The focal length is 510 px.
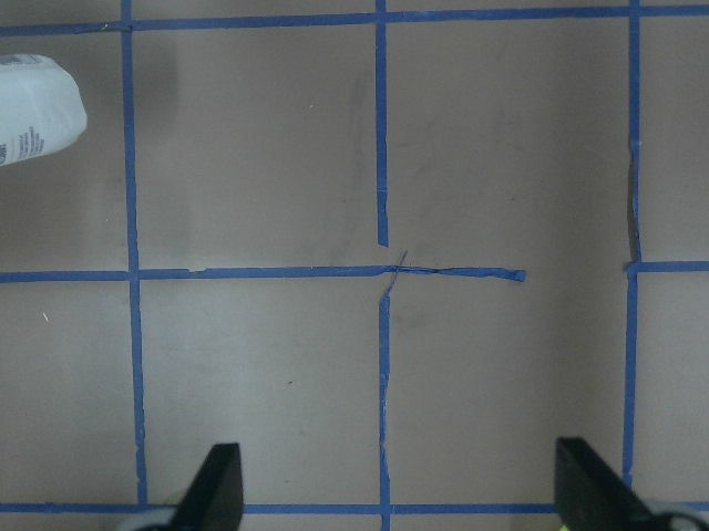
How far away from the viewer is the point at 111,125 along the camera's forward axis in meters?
0.492

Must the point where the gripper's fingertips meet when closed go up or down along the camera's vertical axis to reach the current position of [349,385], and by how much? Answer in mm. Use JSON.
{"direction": "down", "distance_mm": 58}

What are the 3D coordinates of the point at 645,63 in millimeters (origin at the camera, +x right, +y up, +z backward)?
(269, 190, -477)

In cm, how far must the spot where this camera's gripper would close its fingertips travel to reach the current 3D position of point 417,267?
34.3

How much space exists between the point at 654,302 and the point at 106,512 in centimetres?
57.9

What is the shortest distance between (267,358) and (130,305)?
14.4cm

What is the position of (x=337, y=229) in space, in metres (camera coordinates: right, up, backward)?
(-0.018, 0.036, -0.494)

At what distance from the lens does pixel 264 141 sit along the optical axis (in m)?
0.490

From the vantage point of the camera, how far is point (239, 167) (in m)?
0.492

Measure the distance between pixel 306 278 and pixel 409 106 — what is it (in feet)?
0.623

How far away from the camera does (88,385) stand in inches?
20.06

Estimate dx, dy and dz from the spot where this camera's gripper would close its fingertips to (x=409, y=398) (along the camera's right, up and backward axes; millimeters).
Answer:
(40, -71, -343)

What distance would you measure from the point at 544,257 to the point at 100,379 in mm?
450

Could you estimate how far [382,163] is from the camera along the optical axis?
48.9 centimetres

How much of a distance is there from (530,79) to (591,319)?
9.27 inches

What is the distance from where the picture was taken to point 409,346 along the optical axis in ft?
1.641

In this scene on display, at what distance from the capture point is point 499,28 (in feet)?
1.568

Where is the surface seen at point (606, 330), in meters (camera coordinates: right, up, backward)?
(0.241, -0.061, -0.495)

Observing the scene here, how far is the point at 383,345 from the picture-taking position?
0.501m

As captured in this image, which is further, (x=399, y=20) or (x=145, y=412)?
(x=145, y=412)

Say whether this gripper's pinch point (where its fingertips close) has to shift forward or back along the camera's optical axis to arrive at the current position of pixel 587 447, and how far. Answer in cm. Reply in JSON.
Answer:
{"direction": "back", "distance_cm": 2.3}

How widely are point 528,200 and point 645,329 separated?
16.8 centimetres

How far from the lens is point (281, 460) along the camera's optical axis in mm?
510
